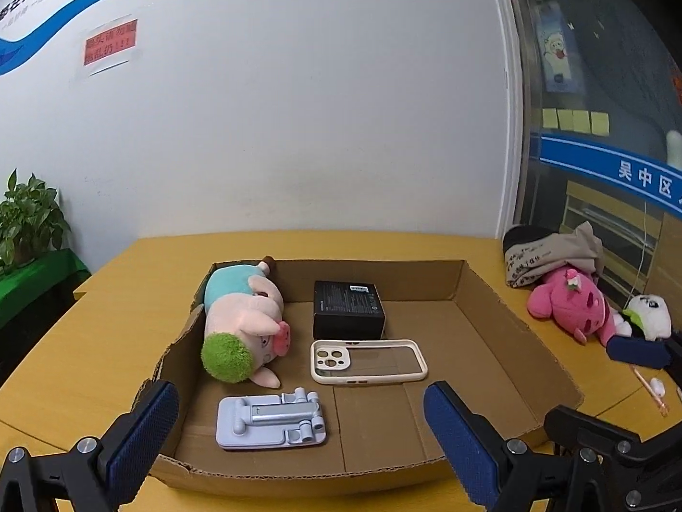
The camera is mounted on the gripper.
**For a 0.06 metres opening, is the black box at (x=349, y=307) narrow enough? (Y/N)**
N

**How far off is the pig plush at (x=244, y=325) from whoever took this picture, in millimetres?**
About 307 millimetres

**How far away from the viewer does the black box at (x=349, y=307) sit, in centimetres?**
About 41.4 centimetres

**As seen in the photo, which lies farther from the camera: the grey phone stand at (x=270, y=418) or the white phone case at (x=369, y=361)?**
The white phone case

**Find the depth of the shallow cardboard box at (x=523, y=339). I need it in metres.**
About 0.309 metres

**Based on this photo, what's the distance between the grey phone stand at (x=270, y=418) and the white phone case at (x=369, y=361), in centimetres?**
About 16.5 centimetres

